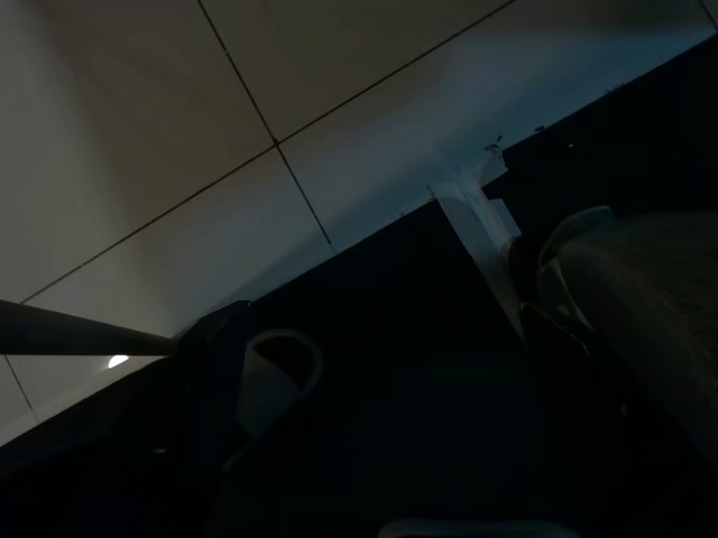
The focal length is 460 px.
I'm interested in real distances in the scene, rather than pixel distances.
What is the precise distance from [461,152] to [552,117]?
4.72 inches

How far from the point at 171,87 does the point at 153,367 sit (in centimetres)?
70.0

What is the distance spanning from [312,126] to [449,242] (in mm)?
248

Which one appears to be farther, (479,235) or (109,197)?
(109,197)

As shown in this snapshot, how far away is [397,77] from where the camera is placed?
61.2cm

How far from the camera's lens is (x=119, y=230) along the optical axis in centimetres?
67.6

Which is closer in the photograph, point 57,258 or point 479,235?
point 479,235

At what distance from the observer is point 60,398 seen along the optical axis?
2.259 ft

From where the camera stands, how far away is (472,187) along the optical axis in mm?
581

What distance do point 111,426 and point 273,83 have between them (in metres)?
0.647

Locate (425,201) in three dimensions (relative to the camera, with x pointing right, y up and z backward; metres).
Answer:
(0.083, 0.087, -0.595)

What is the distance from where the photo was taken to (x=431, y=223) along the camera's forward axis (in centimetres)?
58.9

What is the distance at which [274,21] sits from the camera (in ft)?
2.131

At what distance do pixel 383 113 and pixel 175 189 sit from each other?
0.317 m

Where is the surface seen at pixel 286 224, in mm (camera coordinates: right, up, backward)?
(-104, 60, -633)

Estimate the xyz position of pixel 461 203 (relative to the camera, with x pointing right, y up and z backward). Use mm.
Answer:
(126, 82, -580)

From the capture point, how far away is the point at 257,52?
652mm

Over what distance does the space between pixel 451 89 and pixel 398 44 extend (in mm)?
96

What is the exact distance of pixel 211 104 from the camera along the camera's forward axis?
0.662 meters

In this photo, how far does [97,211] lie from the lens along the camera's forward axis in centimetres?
68.5
